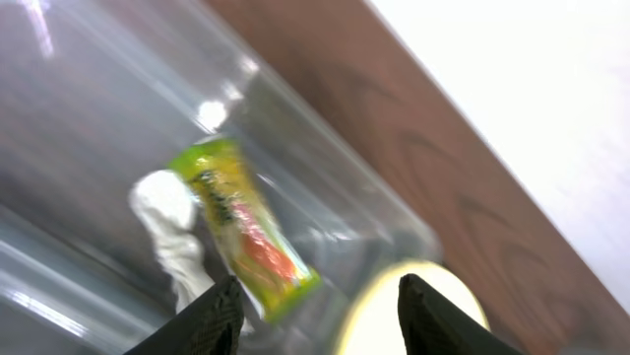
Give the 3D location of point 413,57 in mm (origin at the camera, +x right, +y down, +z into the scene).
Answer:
(114, -142, 378)

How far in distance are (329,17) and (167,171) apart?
0.760ft

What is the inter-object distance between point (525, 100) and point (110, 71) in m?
0.396

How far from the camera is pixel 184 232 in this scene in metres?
0.225

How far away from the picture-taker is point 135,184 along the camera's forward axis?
22.4 cm

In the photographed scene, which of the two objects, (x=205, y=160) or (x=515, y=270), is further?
(x=515, y=270)

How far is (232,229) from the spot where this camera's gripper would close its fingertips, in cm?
14.8

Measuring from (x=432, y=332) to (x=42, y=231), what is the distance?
231mm

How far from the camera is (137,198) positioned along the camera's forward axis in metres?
0.217

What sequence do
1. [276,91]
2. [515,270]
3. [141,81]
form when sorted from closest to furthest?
[141,81] → [276,91] → [515,270]

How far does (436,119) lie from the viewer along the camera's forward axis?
39.3 centimetres

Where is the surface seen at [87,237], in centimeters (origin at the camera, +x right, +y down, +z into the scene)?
(-14.9, 3.8, 20.5)

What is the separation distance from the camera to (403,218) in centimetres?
33.8

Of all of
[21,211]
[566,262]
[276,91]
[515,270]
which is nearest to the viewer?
[21,211]

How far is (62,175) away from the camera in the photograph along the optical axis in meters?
0.204

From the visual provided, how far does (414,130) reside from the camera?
14.61 inches

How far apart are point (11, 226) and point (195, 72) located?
15.7cm

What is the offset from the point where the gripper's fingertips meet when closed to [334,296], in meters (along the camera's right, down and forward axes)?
(0.016, 0.071, 0.187)

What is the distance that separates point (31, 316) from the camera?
0.186 meters

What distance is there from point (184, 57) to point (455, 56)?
0.278 metres

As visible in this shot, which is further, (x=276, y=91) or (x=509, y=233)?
(x=509, y=233)

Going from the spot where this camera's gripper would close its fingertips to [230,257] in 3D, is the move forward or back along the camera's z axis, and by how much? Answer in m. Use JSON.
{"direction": "forward", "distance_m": 0.133}

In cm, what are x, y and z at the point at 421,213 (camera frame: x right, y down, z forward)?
(11.5, 3.9, 35.3)

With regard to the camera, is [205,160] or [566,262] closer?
[205,160]

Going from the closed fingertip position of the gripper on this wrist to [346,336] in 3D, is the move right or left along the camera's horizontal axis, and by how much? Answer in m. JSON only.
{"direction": "right", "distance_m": 0.027}

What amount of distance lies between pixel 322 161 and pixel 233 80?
0.106 m

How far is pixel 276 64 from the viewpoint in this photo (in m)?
0.298
